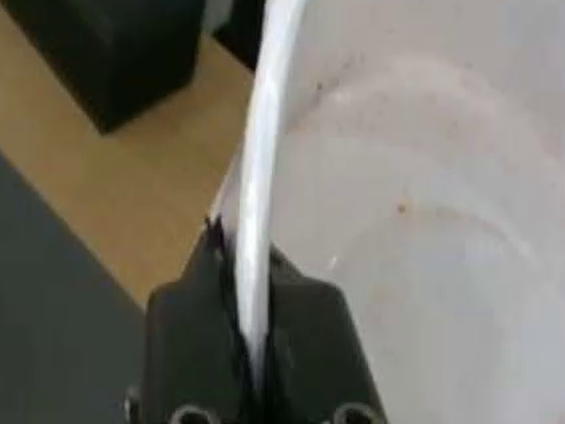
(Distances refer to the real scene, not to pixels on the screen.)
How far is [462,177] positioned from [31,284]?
40.9 centimetres

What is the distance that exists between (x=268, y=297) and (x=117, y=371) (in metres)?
0.421

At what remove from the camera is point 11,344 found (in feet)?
1.609

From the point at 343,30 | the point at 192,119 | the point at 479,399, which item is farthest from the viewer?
the point at 192,119

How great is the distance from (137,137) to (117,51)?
85mm

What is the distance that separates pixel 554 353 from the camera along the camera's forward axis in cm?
22.7

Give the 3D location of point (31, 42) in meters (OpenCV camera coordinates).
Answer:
(-0.268, -0.137, 0.670)

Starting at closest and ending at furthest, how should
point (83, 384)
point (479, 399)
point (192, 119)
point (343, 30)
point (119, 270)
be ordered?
point (343, 30) < point (479, 399) < point (83, 384) < point (119, 270) < point (192, 119)

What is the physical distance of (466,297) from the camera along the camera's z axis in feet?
0.710

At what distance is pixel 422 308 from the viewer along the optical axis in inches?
8.24

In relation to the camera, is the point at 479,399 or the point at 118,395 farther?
the point at 118,395

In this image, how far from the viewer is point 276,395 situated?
101 millimetres

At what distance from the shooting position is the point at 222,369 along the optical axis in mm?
102

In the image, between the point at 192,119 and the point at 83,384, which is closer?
the point at 83,384

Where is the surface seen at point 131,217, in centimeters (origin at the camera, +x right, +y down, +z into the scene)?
(-14.2, 0.4, 59.4)

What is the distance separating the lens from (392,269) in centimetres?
20.6

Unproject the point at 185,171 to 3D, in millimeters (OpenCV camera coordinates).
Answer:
(-98, -30, 641)

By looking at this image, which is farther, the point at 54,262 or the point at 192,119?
the point at 192,119

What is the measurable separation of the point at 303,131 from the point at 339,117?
0.045ft

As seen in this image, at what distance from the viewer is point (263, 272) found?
0.114 m

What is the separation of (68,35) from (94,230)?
14.9 cm

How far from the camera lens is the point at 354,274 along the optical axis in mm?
199
